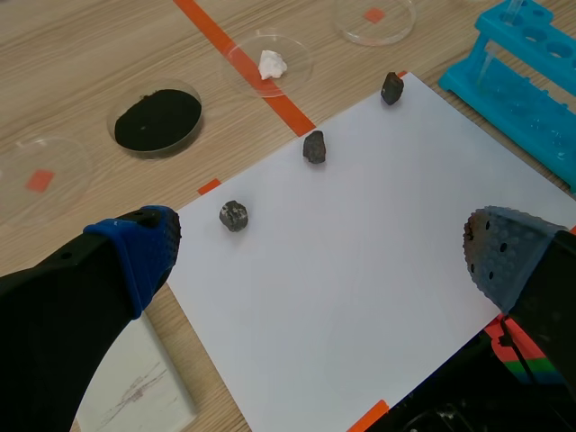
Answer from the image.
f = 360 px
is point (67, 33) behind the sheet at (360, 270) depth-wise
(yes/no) Yes
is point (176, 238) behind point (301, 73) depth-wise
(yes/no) No
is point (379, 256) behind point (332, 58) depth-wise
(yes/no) No
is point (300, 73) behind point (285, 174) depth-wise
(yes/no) Yes
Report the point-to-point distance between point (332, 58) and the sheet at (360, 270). ~0.229 m
